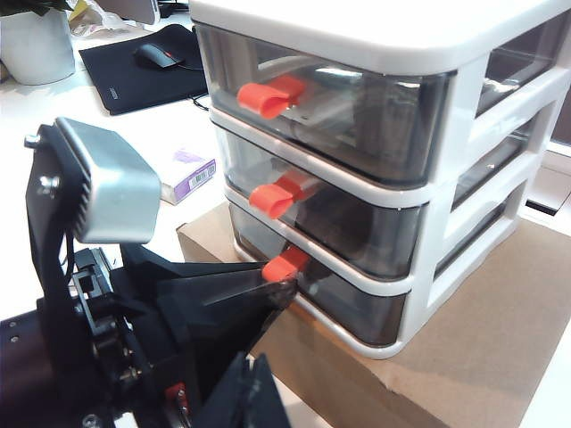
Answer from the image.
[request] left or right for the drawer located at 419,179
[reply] right
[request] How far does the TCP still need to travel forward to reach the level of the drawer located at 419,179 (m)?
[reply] approximately 0.067 m
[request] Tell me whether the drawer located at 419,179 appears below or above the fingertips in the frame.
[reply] above
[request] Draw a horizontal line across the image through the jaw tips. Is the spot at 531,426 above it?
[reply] no
